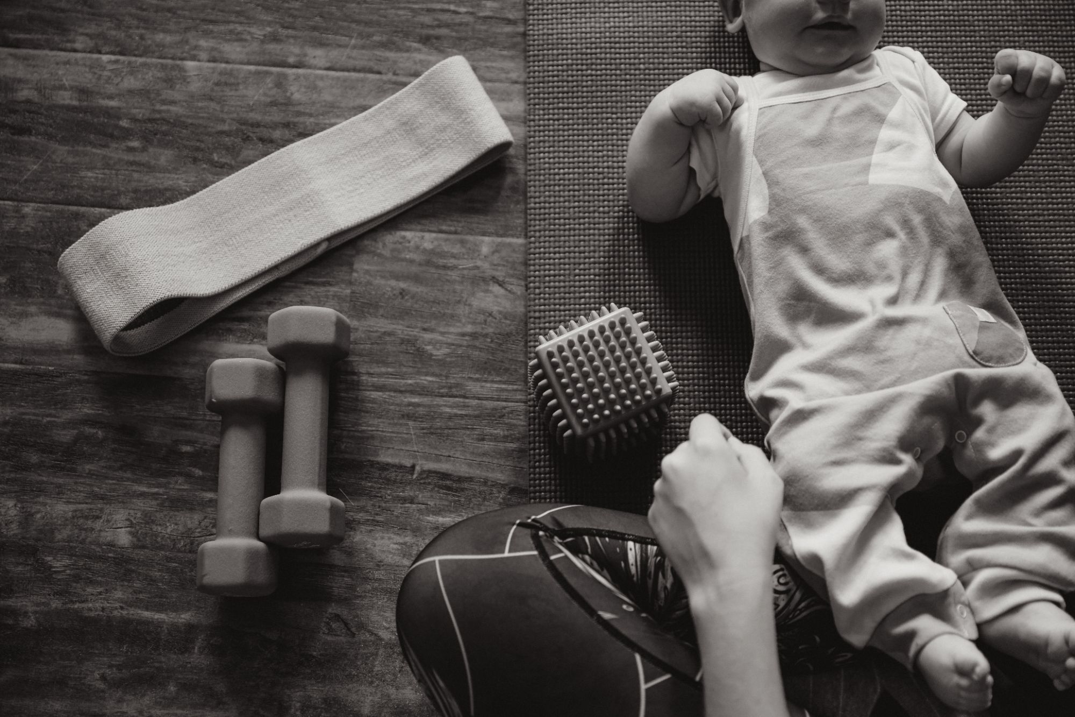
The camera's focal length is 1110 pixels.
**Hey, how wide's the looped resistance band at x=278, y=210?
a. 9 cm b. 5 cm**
a

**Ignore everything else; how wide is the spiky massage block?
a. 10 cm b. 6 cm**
a

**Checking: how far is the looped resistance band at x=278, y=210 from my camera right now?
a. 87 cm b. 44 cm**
a

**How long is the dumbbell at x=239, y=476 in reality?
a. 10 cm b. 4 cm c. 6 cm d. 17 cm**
d

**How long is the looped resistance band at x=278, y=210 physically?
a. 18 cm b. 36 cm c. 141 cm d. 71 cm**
b

